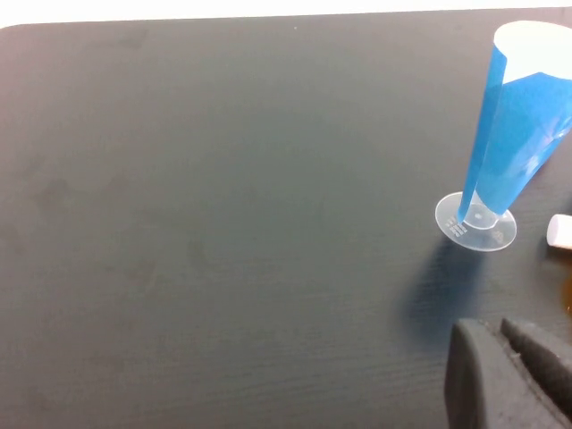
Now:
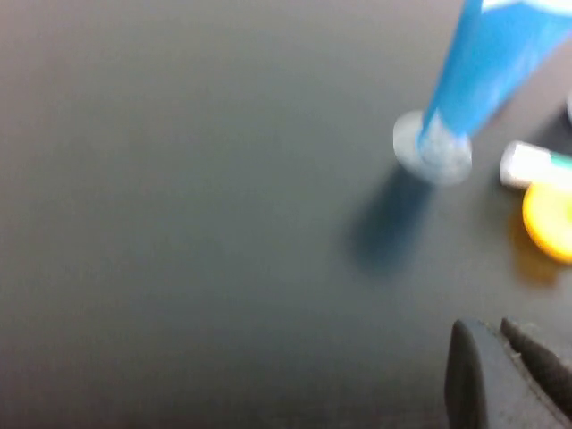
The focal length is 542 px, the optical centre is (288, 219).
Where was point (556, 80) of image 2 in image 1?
out of view
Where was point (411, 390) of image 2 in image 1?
out of view
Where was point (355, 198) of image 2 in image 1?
[403, 277]
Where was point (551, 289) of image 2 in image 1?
out of view
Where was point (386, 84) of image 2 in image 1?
[423, 161]
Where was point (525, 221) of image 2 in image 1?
out of view
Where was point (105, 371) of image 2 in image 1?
out of view
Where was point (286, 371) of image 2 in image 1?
out of view
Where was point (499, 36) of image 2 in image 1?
[524, 114]
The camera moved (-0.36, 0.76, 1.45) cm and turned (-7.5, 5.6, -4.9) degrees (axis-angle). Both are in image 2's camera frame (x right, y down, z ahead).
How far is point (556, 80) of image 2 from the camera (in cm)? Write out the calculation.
Match in image 1: out of view, so can't triangulate
Depth ≈ 43.7 cm
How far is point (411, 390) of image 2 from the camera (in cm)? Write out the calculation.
Match in image 1: out of view, so can't triangulate
Depth ≈ 24.9 cm
